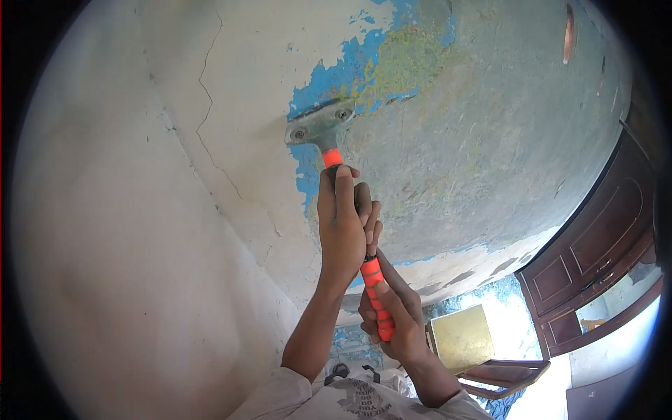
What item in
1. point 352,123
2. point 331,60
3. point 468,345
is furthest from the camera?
point 468,345

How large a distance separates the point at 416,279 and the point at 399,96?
770 mm

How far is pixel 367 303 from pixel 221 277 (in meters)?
0.28

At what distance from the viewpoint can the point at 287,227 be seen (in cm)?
45.6

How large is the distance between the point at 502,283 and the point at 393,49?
2.15 meters

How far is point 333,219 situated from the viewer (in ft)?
0.75

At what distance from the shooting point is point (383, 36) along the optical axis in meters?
0.19

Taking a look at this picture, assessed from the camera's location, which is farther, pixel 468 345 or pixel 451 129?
pixel 468 345

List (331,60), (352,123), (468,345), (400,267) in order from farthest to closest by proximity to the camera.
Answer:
(468,345)
(400,267)
(352,123)
(331,60)

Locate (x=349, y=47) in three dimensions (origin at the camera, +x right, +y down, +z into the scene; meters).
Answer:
(0.010, -0.210, 0.205)

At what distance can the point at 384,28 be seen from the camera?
0.18 meters

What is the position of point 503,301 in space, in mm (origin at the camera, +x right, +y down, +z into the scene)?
(1510, 778, 1465)

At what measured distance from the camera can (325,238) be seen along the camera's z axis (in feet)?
0.78

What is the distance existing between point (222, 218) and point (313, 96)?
0.977 ft

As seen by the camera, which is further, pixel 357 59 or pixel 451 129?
pixel 451 129

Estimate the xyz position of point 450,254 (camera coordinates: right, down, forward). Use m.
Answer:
(0.416, 0.140, 0.736)

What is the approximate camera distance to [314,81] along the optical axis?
9.30 inches

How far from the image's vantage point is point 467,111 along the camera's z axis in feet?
0.95

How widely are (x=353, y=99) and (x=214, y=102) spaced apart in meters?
0.19

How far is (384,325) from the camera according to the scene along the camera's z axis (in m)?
0.24

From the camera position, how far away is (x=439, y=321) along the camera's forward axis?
1081 millimetres

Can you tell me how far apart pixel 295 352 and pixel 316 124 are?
0.34m
